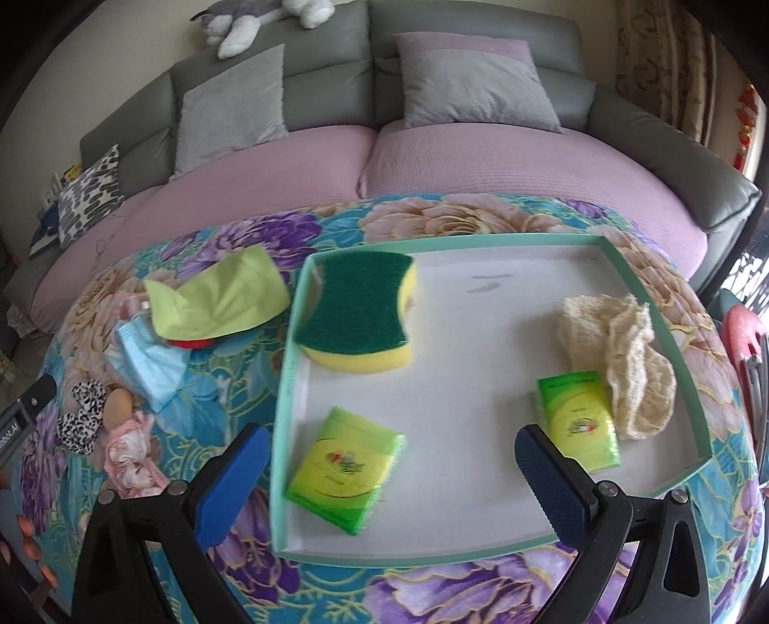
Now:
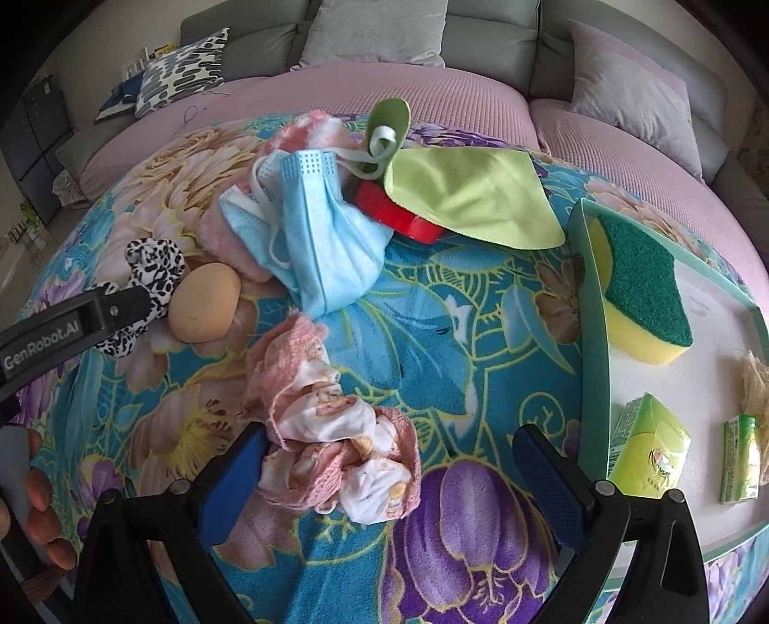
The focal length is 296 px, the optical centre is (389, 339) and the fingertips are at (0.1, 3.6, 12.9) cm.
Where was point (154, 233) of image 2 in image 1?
[89, 371]
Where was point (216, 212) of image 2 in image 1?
[107, 360]
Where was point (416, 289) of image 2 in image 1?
[203, 377]
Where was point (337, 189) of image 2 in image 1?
[148, 335]
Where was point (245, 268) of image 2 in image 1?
[130, 388]
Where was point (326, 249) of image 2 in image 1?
[147, 373]
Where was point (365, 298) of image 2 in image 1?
[181, 391]
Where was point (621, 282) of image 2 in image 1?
[310, 323]
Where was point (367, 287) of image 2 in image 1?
[178, 384]
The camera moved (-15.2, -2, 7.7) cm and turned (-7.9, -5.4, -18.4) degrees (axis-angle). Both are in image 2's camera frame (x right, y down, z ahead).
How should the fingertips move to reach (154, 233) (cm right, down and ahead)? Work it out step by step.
In image 1: (89, 371)
Lens distortion: too large to triangulate
Depth ~ 18.8 cm
Right of the camera ~ -20.9 cm
Down from the camera ~ -9.4 cm
Offset = (right, down, depth) - fingertips = (-20.9, -9.4, 18.8) - (0.1, 3.6, 12.9) = (-21.0, -13.0, 5.9) cm
Between the fingers? no
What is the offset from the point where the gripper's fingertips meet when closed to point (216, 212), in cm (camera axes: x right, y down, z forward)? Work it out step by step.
In image 1: (107, 360)
Lens distortion: too large to triangulate
Depth ~ 14.9 cm
Right of the camera ~ -10.8 cm
Down from the camera ~ -7.9 cm
Offset = (right, down, depth) - fingertips = (-10.8, -7.9, 14.9) - (0.1, 3.6, 12.9) = (-10.9, -11.5, 2.0) cm
Between the fingers? no
